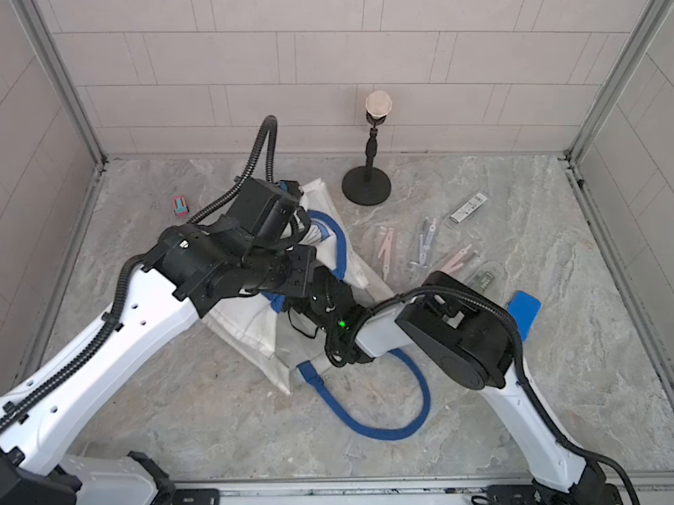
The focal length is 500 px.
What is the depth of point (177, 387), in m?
0.86
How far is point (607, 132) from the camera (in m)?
1.17
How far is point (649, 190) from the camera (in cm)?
100.6
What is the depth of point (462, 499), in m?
0.78
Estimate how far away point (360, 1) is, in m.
0.97
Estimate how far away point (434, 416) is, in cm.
83.7
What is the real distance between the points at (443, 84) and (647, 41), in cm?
39.6
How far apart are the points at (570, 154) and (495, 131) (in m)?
0.21
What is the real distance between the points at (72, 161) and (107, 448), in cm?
62.7
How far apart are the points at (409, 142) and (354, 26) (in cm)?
35.0
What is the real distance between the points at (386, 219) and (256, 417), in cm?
48.7
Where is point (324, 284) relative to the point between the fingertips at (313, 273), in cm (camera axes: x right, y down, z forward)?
1.7, 2.5, 5.3
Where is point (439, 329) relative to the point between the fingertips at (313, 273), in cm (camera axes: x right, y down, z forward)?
15.1, 4.7, -12.9
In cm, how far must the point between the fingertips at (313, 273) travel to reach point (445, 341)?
21.6
